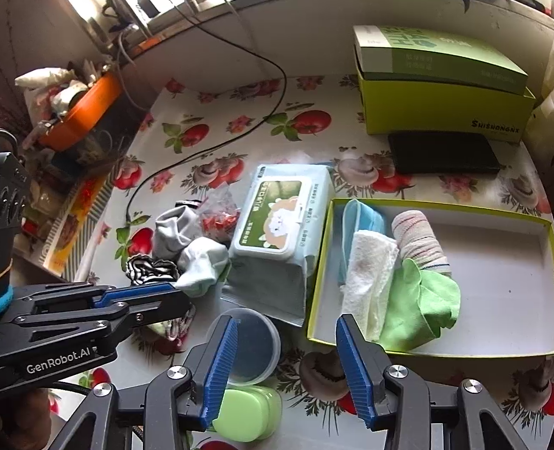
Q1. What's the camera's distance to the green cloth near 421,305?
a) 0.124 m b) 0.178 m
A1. b) 0.178 m

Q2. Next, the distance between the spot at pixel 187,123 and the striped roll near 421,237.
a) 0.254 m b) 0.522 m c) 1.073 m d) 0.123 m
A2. b) 0.522 m

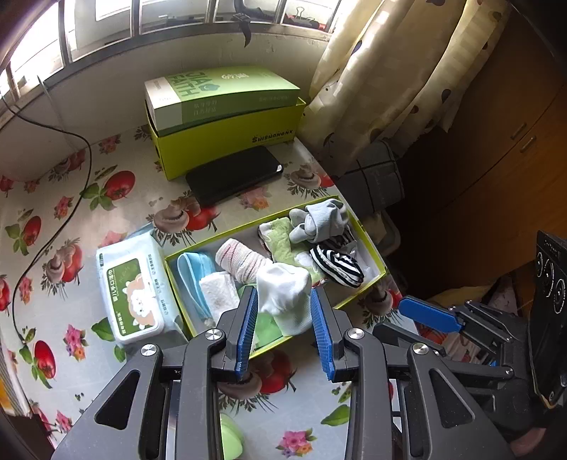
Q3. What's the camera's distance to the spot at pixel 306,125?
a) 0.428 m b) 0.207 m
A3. a) 0.428 m

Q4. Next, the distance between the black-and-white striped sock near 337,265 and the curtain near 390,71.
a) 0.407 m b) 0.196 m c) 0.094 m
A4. a) 0.407 m

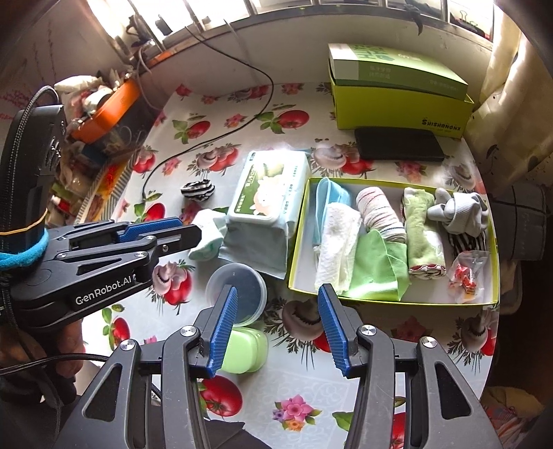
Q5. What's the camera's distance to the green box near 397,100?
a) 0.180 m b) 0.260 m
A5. b) 0.260 m

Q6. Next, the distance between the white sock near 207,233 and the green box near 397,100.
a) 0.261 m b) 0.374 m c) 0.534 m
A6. b) 0.374 m

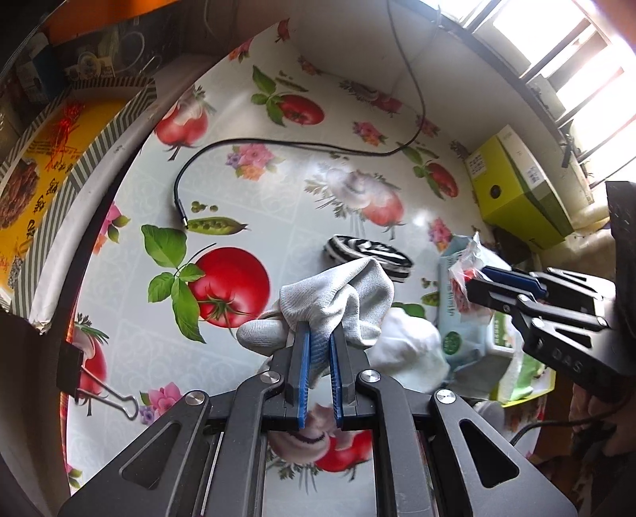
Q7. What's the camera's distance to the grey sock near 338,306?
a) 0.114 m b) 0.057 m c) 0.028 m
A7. a) 0.114 m

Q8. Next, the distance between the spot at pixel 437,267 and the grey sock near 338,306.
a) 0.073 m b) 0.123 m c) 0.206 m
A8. c) 0.206 m

